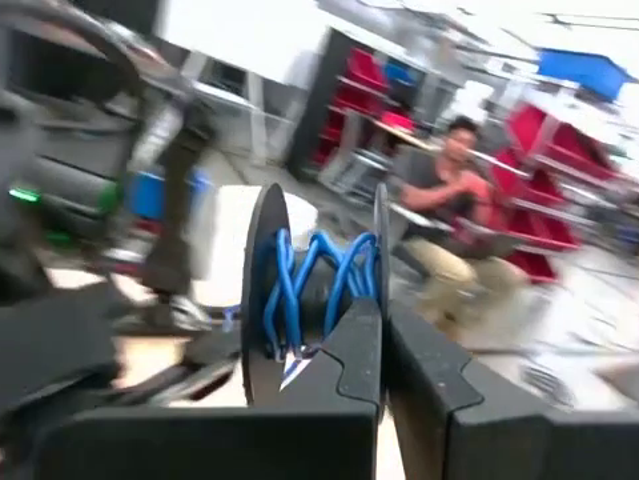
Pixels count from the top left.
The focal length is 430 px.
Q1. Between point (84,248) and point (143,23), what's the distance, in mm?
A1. around 3945 mm

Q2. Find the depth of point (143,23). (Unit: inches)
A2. around 140.4 in

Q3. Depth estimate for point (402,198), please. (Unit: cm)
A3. around 233.9 cm

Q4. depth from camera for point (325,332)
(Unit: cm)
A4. around 11.4 cm

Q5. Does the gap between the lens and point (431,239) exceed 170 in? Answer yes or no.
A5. no

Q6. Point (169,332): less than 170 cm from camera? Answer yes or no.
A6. yes

